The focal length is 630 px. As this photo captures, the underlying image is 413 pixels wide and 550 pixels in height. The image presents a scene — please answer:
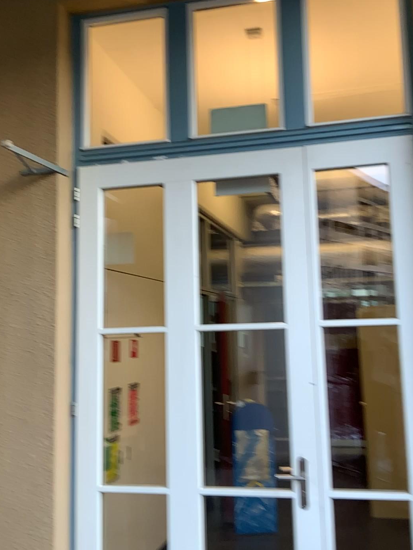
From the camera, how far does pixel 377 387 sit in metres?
2.99

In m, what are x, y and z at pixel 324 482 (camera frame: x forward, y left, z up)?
(2.97, -0.55, -0.96)

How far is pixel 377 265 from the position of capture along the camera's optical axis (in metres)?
3.08

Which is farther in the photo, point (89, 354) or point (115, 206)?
point (115, 206)

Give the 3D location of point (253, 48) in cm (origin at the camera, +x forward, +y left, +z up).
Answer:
(417, -31, 152)

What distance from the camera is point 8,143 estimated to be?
343 centimetres

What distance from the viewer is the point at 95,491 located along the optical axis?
10.6 ft

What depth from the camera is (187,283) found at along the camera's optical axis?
3.23m

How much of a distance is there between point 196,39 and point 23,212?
159cm

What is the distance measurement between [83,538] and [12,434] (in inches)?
24.5

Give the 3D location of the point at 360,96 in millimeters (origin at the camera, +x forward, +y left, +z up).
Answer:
(4650, -1151, 1342)

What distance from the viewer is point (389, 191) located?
3029 millimetres

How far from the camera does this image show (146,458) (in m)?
4.81

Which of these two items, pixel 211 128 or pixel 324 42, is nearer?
pixel 211 128

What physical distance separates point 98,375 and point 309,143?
1.60 m

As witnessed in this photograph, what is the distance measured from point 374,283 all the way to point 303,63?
1.21 meters

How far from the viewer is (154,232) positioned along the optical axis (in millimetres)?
4058

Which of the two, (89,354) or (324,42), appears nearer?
(89,354)

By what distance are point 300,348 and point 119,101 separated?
2198 millimetres

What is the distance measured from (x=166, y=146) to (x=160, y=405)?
2118 millimetres

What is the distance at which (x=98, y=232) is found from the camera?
3.45 metres
